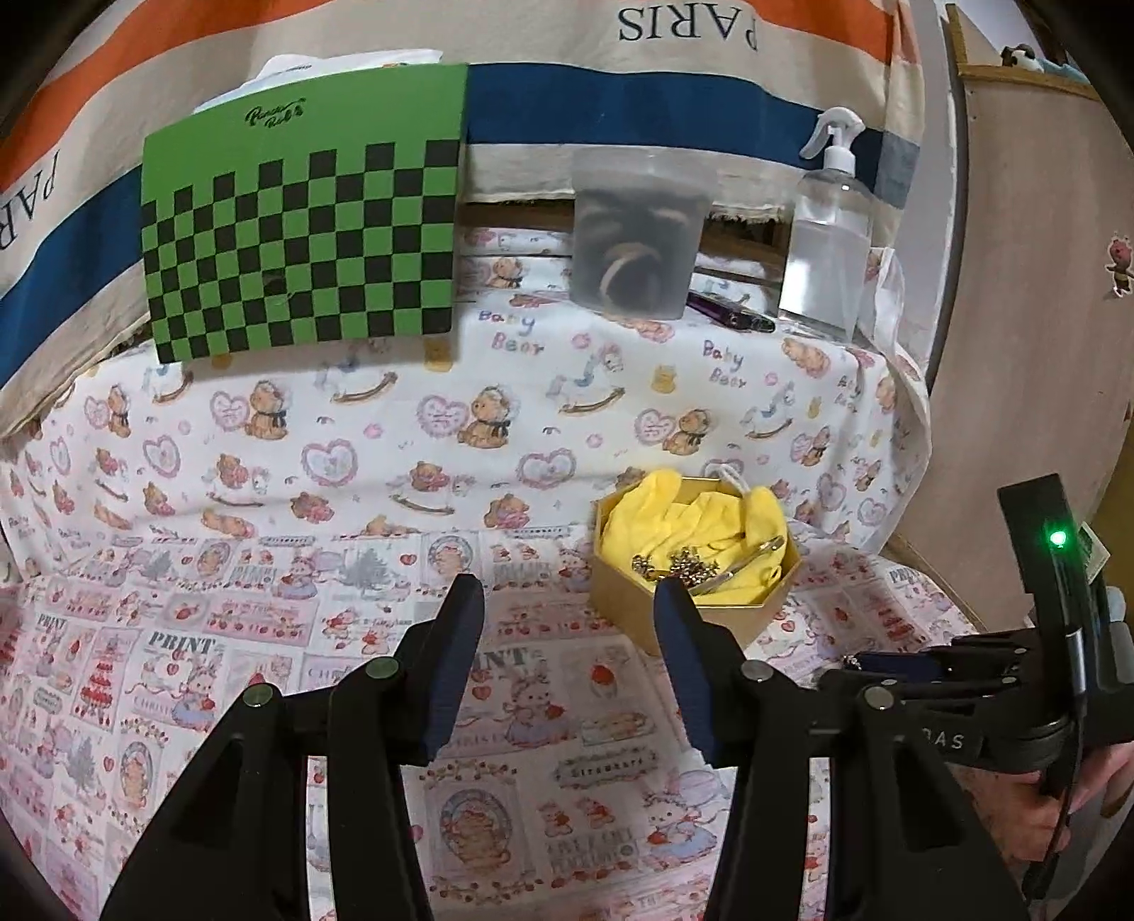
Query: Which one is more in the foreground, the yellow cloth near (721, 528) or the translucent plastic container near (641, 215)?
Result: translucent plastic container
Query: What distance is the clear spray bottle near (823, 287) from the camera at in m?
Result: 0.291
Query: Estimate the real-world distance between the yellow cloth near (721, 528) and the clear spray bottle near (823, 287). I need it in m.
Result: 0.222
